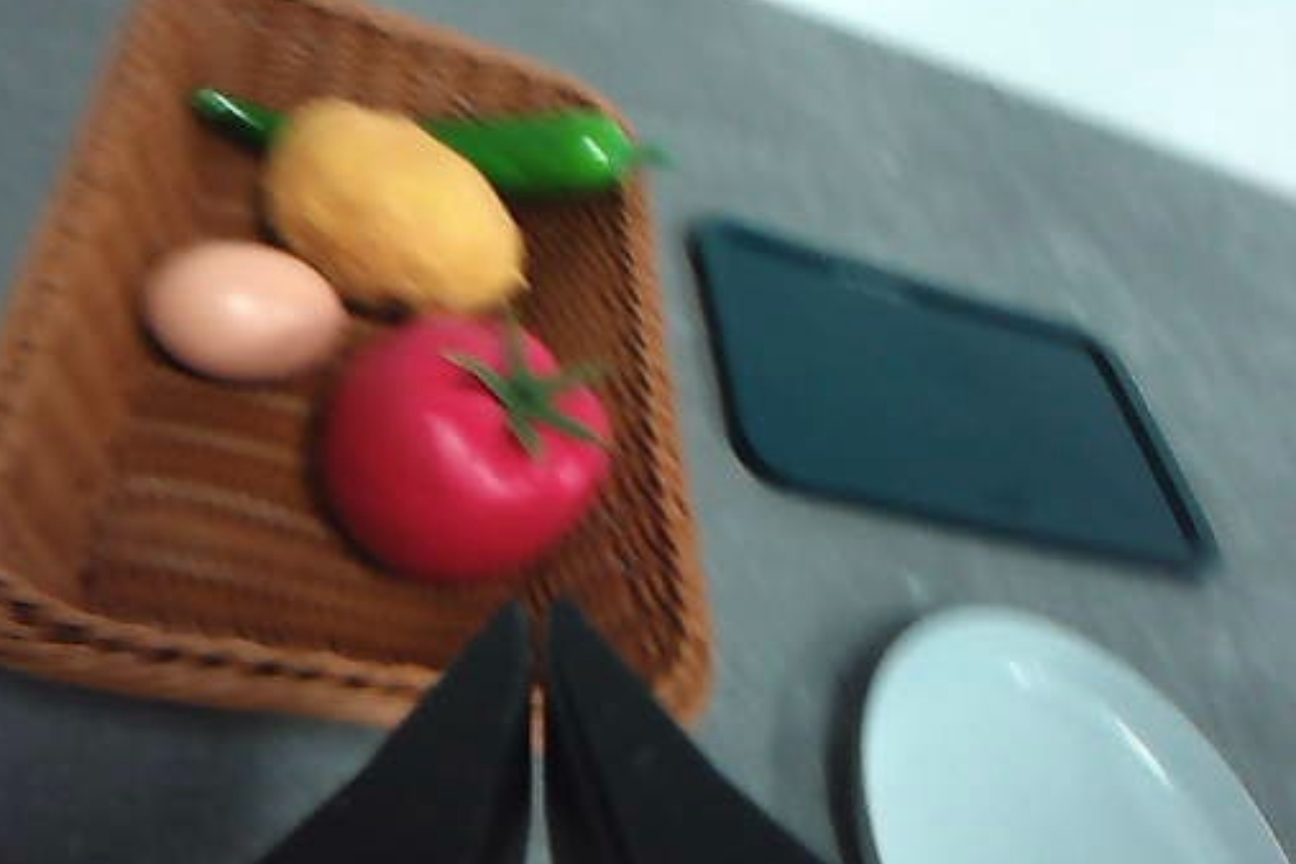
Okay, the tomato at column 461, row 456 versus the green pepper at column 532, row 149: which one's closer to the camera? tomato
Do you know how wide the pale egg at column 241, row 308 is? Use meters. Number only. 0.043
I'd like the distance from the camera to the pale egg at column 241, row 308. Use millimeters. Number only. 345
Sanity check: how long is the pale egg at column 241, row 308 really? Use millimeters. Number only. 61
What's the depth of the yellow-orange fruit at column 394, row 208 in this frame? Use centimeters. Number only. 37.7
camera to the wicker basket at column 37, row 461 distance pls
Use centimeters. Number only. 29.0
